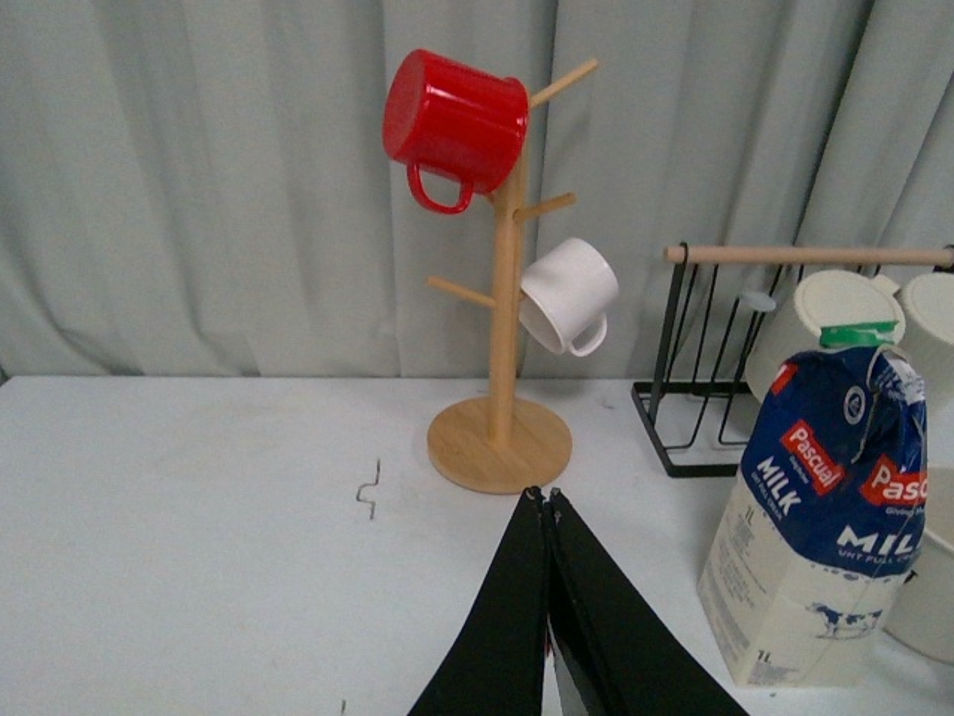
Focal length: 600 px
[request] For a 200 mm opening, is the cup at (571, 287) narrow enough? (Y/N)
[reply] Y
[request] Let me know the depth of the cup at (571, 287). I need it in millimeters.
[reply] 454 mm
